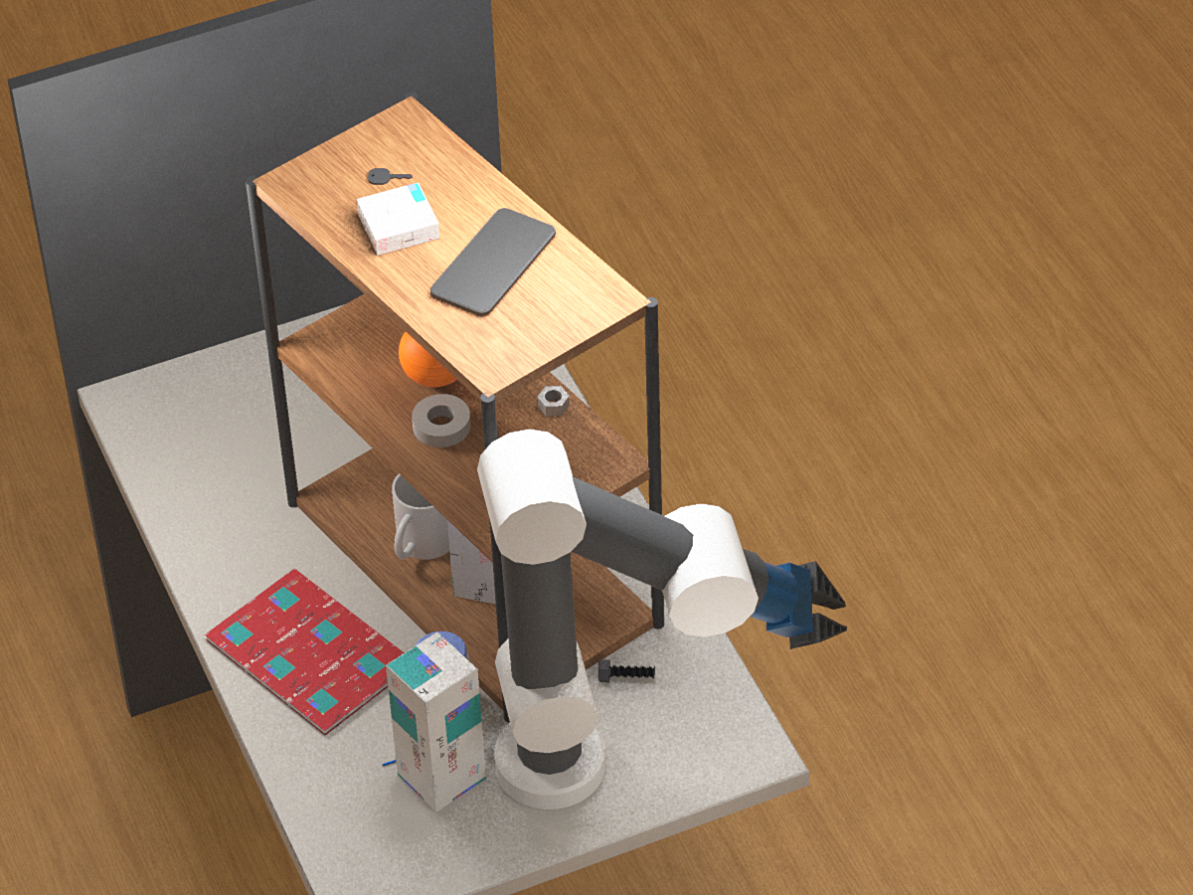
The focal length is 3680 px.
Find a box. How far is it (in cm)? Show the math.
Pixel: (436, 721)
Edges: (393, 726), (480, 717)
Span in pixels = √((480 − 393)² + (726 − 717)²) = 87 px
Real span ≈ 10.1 cm
Distance = focal length × real span / span in pixels = 3680 × 10.1 / 87 = 427.2 cm
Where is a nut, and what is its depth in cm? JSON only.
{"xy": [553, 395], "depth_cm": 429.9}
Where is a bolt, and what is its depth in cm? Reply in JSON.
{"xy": [622, 671], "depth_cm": 436.4}
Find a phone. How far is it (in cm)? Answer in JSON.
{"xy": [492, 262], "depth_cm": 407.3}
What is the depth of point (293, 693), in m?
4.364
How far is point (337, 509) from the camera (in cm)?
455.4
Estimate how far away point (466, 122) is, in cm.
469.0
